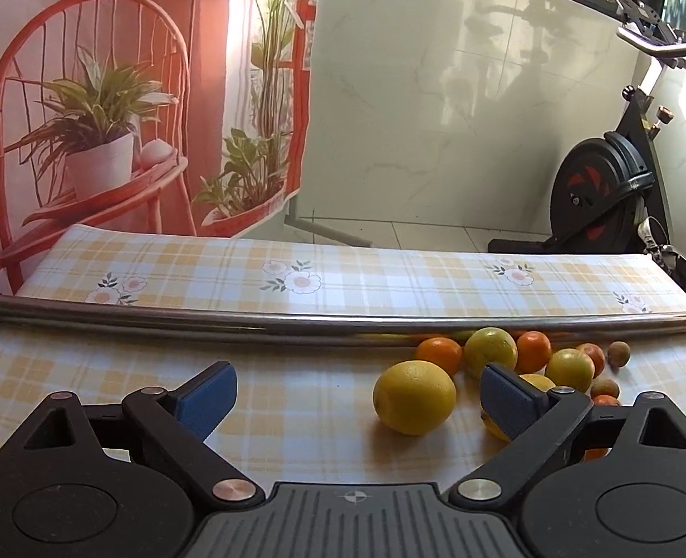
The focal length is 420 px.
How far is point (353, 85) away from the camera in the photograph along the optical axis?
1.254m

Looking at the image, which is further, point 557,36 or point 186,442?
point 557,36

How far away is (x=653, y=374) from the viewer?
35.9cm

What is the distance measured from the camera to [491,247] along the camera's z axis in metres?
1.488

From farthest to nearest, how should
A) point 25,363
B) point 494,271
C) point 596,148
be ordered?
1. point 596,148
2. point 494,271
3. point 25,363

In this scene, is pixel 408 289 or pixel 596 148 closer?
pixel 408 289

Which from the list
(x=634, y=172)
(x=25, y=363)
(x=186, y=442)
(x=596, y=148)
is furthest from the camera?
(x=596, y=148)

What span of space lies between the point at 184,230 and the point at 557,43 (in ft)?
4.579

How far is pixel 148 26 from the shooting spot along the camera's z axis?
0.546 m

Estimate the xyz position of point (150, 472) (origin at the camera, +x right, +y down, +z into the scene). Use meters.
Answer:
(-0.034, 0.034, 0.062)

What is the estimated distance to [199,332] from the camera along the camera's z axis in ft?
1.121

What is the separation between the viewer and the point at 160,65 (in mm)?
610

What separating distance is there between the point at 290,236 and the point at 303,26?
2.218 feet

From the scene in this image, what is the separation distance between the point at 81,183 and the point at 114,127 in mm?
107

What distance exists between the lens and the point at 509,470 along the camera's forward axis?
2.56 inches

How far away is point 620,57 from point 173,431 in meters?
1.835

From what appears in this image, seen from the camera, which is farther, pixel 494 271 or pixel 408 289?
pixel 494 271

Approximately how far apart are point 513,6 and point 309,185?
3.206 feet

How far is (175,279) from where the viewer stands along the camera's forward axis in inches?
16.48

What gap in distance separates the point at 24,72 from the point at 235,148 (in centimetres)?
56.8

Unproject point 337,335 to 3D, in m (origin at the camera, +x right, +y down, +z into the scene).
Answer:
(-0.005, 0.049, 0.355)

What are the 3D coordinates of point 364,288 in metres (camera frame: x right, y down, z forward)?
(0.023, 0.010, 0.443)

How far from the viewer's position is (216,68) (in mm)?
746
